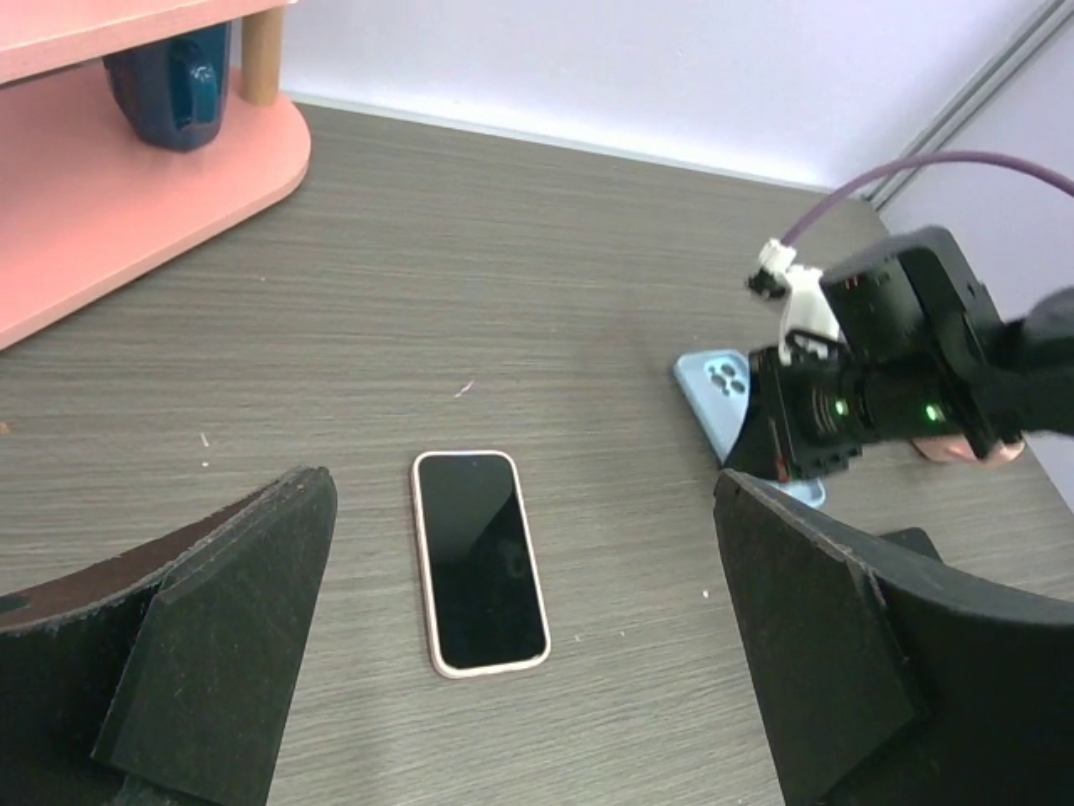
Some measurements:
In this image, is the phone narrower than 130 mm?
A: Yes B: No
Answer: A
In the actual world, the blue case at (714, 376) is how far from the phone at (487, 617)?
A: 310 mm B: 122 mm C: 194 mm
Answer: A
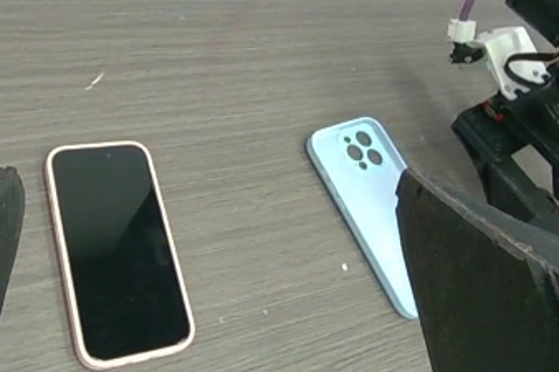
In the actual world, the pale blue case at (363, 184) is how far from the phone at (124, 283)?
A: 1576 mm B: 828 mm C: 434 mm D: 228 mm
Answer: D
